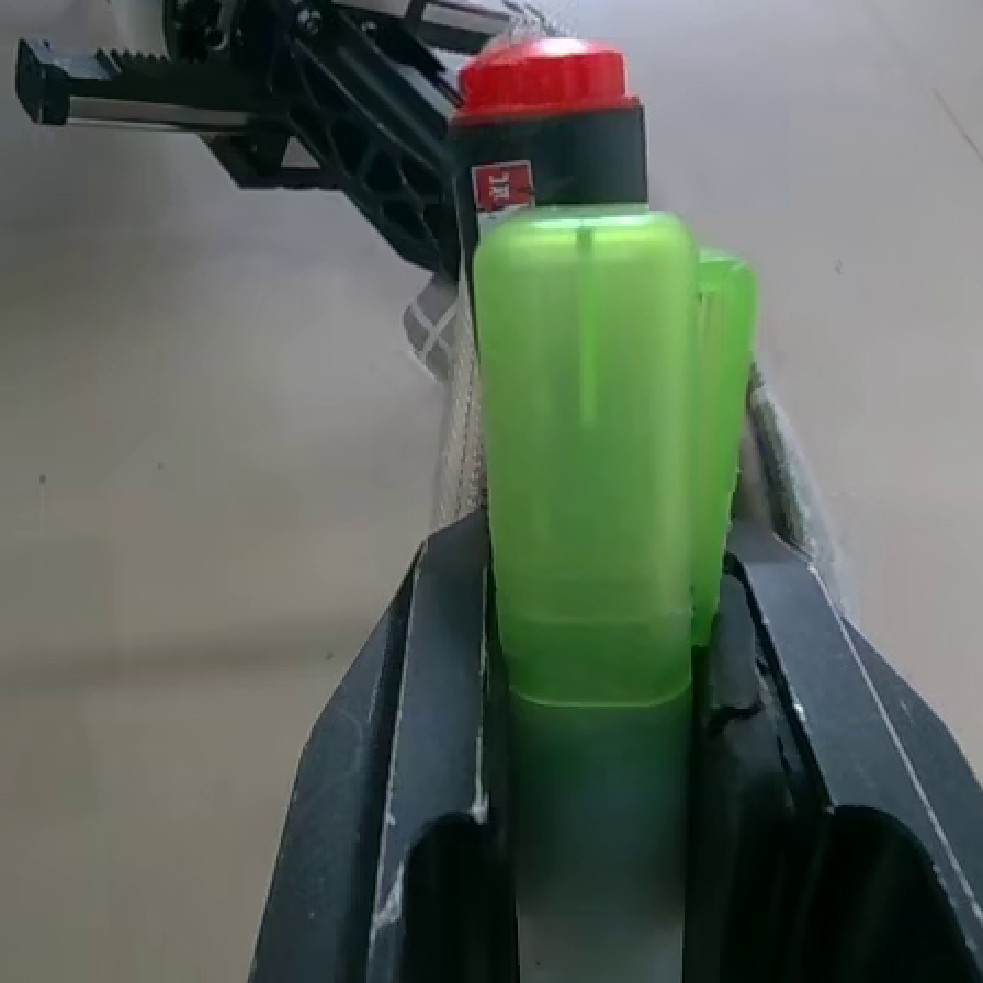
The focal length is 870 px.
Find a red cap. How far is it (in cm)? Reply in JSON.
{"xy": [536, 77], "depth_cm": 8.1}
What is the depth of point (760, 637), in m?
0.070
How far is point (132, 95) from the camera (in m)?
0.170
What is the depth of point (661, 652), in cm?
6.5
